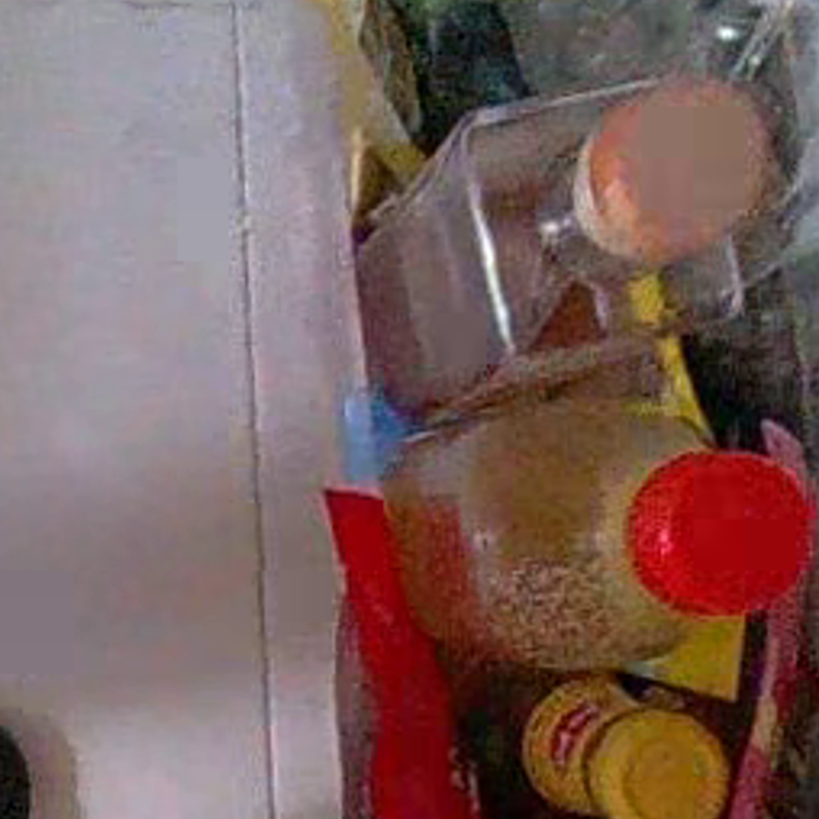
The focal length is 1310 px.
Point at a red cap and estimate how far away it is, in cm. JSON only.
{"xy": [720, 523], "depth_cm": 30.4}
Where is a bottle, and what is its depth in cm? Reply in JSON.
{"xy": [578, 523], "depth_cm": 33.2}
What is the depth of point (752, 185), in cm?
29.3
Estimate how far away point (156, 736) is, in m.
0.661
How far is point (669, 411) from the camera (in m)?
0.352
